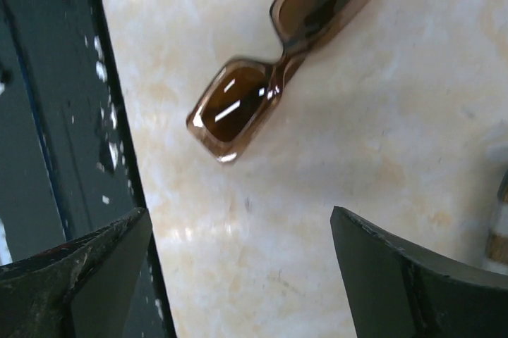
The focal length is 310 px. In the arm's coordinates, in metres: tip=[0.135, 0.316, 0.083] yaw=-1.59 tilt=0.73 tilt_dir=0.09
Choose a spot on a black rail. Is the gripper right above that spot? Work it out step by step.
Black rail: pixel (41, 105)
Spot straight below the gripper: (252, 184)
Offset right in the image ~ -0.157 m
Offset up in the image ~ 0.056 m
Image right, in the arm's axes = (cos(yaw), sin(yaw)) = (cos(-1.59), sin(-1.59)) = (-0.019, -1.000)
Image up, in the arm's axes = (-sin(yaw), cos(yaw)) = (1.000, -0.019)
Move = offset right * image right + offset up * image up = -0.157 * (-0.019, -1.000) + 0.056 * (1.000, -0.019) = (0.059, 0.156) m
Target = tip + move = (0.135, 0.316) + (0.059, 0.156) = (0.194, 0.472) m
Distance to move = sqrt(0.059**2 + 0.156**2) = 0.167 m
Lined up (within 0.02 m)? 0.167 >= 0.02, so no
